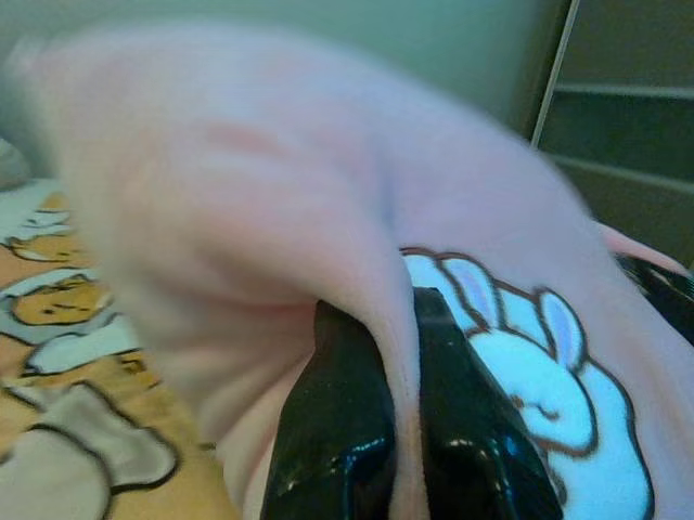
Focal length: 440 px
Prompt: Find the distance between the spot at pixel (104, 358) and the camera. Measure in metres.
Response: 0.467 m.

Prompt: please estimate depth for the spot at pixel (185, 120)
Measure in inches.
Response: 4.6 in.

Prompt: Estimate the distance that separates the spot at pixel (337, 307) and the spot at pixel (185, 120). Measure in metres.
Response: 0.074 m.

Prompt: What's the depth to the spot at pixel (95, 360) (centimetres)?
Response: 46.4 cm.

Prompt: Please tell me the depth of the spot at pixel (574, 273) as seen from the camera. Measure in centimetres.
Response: 14.8 cm.

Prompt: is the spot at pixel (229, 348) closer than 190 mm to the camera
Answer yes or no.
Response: Yes.

